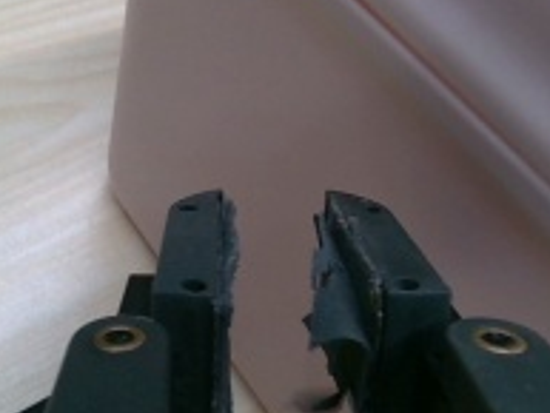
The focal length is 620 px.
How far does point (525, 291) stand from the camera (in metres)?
0.088

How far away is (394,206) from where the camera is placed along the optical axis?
0.324ft

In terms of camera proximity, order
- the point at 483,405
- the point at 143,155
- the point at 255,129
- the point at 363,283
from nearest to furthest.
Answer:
the point at 483,405
the point at 363,283
the point at 255,129
the point at 143,155

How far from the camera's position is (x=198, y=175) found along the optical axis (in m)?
0.167

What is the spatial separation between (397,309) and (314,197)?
1.82 inches

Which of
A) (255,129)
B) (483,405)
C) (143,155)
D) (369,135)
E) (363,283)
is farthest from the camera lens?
(143,155)

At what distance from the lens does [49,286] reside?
19.0cm

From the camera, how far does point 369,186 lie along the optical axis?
0.102 metres

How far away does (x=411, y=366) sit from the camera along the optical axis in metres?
0.078

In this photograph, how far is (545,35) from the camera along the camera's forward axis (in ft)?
0.283

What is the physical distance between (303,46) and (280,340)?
80mm

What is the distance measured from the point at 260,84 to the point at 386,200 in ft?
0.153

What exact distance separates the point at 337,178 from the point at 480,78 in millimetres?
29

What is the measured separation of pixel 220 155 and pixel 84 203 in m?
0.080

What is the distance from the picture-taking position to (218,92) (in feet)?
0.475

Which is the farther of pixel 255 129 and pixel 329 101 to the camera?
pixel 255 129

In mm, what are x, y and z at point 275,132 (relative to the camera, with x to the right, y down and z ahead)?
(0, -15, 130)

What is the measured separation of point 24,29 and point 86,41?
1.03 inches

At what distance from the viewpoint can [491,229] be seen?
0.103m

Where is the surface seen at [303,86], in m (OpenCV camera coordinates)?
(0.005, -0.024, 0.124)

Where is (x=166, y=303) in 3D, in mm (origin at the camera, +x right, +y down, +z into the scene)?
(-14, 12, 78)

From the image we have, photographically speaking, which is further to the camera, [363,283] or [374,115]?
[374,115]
